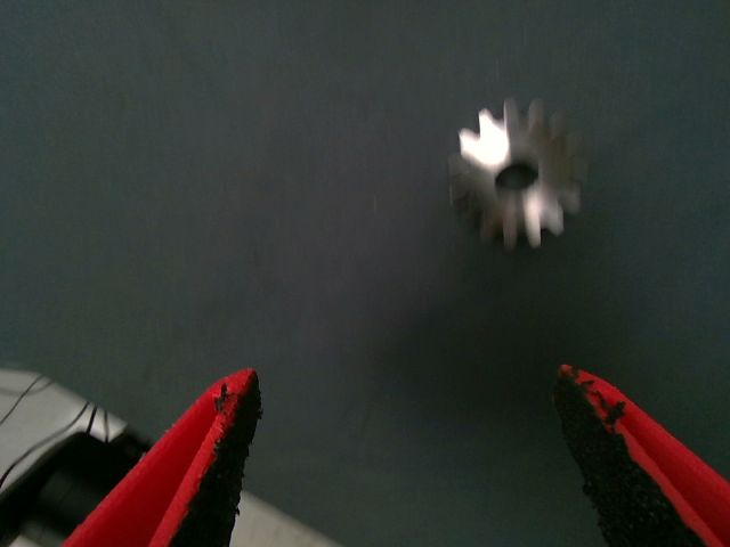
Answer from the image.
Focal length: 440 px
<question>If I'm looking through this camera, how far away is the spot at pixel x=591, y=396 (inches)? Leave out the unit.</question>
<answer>3.3</answer>
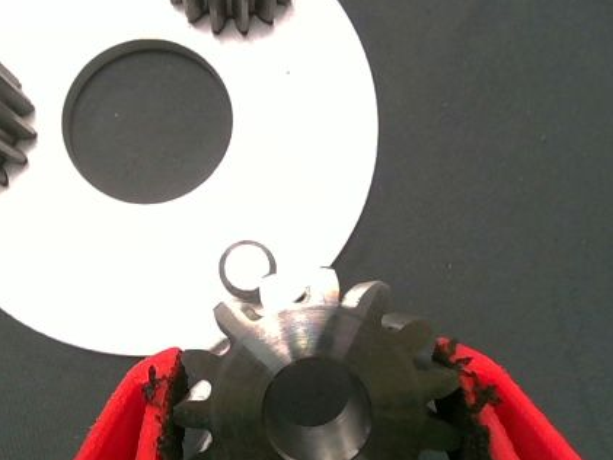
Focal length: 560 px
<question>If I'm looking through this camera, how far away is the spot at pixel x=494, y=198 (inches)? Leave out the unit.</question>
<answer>7.4</answer>
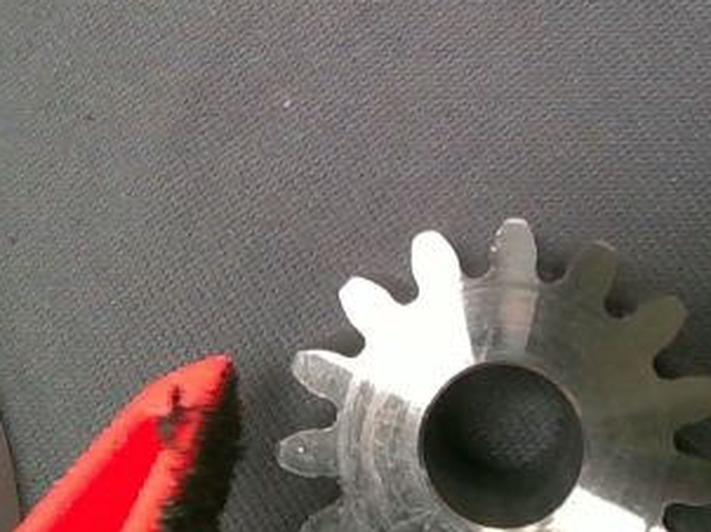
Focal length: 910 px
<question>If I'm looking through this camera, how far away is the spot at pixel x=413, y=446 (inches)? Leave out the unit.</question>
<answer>3.5</answer>
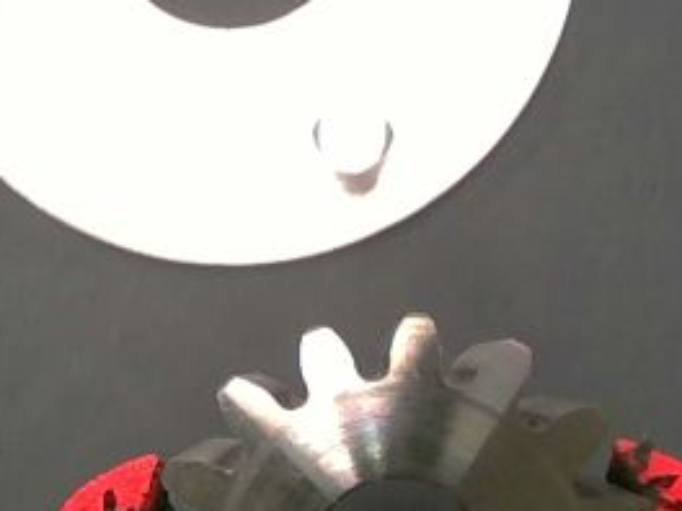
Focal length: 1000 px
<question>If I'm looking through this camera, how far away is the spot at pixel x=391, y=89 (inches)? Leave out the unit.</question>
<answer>7.9</answer>
